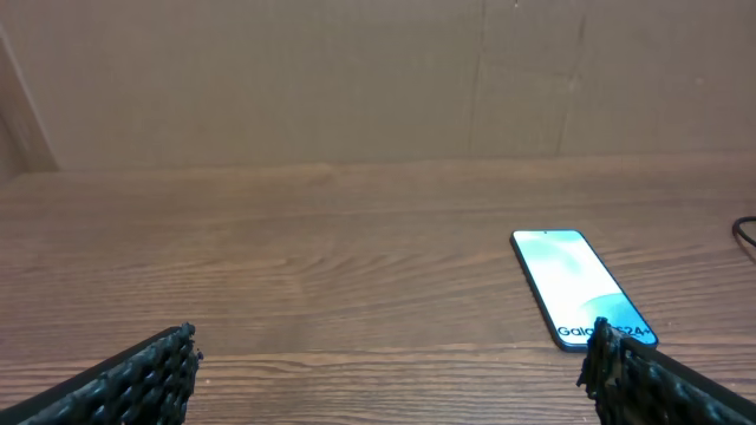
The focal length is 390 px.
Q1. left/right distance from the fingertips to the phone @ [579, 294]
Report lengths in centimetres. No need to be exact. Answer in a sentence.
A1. Relative to the jaws, the side-to-side position of the phone @ [579, 294] is 18 centimetres to the right.

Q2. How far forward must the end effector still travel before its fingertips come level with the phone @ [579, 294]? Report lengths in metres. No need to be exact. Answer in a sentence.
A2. Projected onto the approach axis, the distance from the fingertips to the phone @ [579, 294] comes to 0.20 metres.

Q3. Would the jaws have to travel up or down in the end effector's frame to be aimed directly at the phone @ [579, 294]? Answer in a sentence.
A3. To aim directly at the phone @ [579, 294], the end effector must shift, in its own frame, down.

